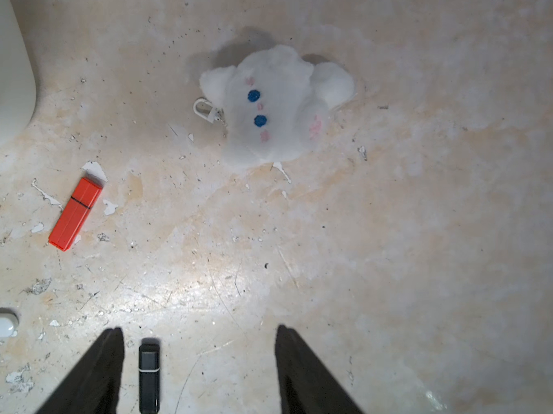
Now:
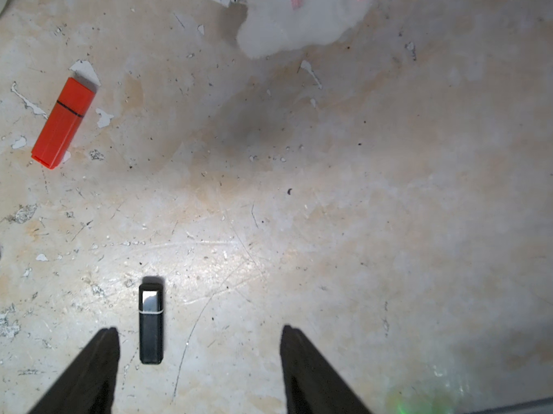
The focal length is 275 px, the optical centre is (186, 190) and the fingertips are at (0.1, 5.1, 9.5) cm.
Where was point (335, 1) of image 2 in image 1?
[294, 138]
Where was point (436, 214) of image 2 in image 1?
[389, 282]
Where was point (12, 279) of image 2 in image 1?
[28, 341]
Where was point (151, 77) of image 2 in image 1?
[150, 174]
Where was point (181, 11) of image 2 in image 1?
[175, 123]
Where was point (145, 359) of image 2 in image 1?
[144, 410]
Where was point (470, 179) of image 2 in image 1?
[416, 254]
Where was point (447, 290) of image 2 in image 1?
[401, 345]
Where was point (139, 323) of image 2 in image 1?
[138, 379]
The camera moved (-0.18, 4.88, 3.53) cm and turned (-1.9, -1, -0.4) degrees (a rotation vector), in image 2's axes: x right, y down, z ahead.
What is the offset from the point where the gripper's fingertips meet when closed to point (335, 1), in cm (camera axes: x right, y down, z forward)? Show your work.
Match in image 1: (294, 138)
Lens distortion: small
Corrected for the turn = (294, 138) rotated by (1.9, 1, 0.4) degrees = (301, 129)
Shift in y = 129 − 1 = 128 px
Pixels from centre = 129 − 190 = -61 px
Depth = (focal length × move down − pixels from centre × move ahead) ÷ shift = (275 × 4.88 − (-61) × 3.53) ÷ 128 = (1342 − (-215.33)) ÷ 128 = 1557.33 ÷ 128 = 12.2 cm
Right of the camera ≈ 6.6 cm
Down from the camera ≈ -7.9 cm
Offset = (right, down, depth) − fingertips = (6.6, -7.9, 12.2) − (0.1, 5.1, 9.5) = (6.5, -13.0, 2.7) cm
Between the fingers? no
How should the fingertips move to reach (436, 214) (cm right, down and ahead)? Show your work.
Match in image 1: (389, 282)
Lens distortion: small, but non-square pixels can throw off triangulation
Depth by eye ≈ 18.7 cm
Right of the camera = (x − centre x) × depth ÷ focal length = (436 − 186) × 18.7 ÷ 275 = 17.0 cm
Down from the camera = (y − centre y) × depth ÷ focal length = (214 − 190) × 18.7 ÷ 275 = 1.6 cm
Offset = (right, down, depth) − fingertips = (17.0, 1.6, 18.7) − (0.1, 5.1, 9.5) = (16.9, -3.5, 9.2) cm
Between the fingers? no
